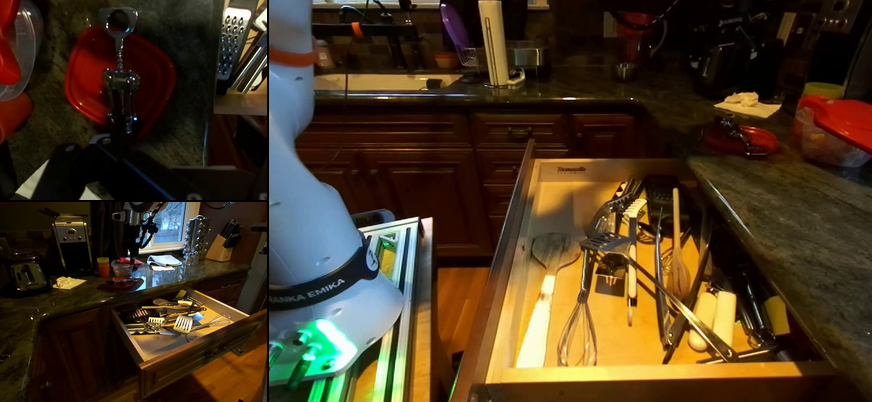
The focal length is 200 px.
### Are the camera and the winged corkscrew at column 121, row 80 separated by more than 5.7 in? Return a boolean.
true

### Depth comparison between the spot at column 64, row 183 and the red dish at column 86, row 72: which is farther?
the red dish at column 86, row 72

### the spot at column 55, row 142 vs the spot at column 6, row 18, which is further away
the spot at column 55, row 142

